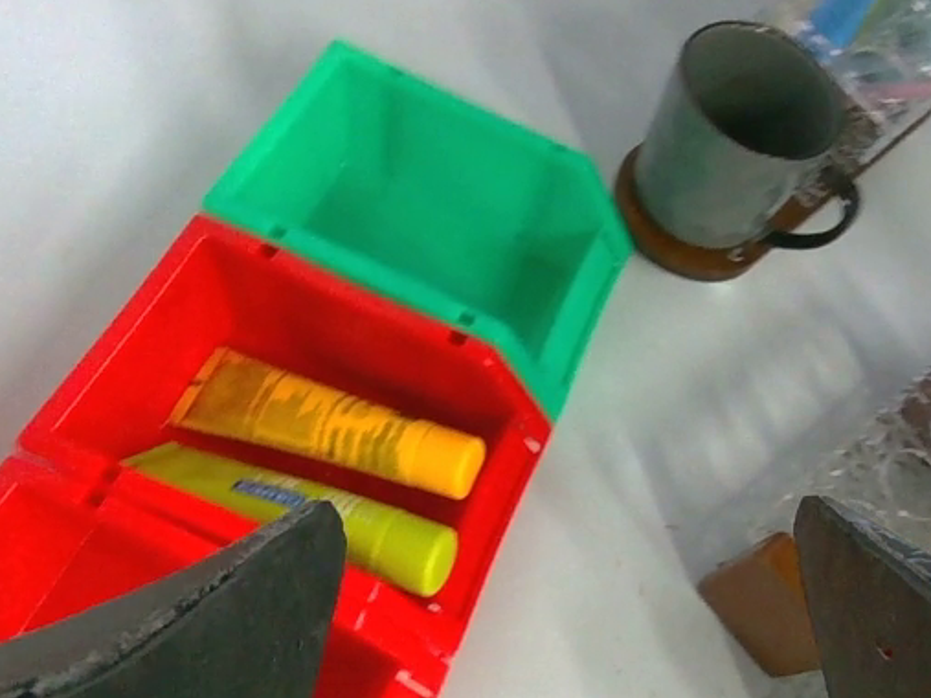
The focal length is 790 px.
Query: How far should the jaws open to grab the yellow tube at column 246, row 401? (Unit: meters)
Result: 0.03 m
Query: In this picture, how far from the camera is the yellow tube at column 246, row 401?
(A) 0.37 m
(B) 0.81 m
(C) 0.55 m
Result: (A) 0.37 m
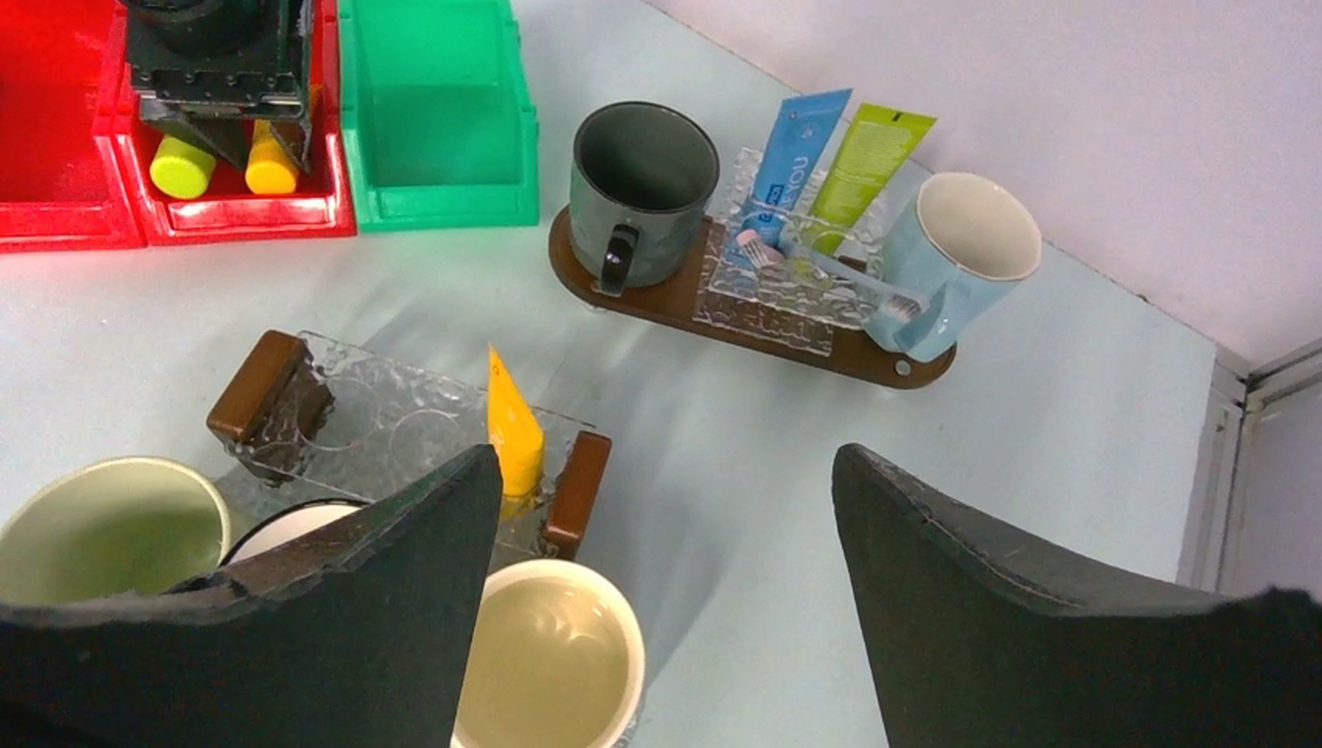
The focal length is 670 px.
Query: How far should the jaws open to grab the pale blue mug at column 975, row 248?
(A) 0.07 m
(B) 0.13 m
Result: (A) 0.07 m
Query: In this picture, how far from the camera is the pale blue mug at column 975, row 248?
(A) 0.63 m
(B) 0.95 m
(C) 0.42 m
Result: (C) 0.42 m
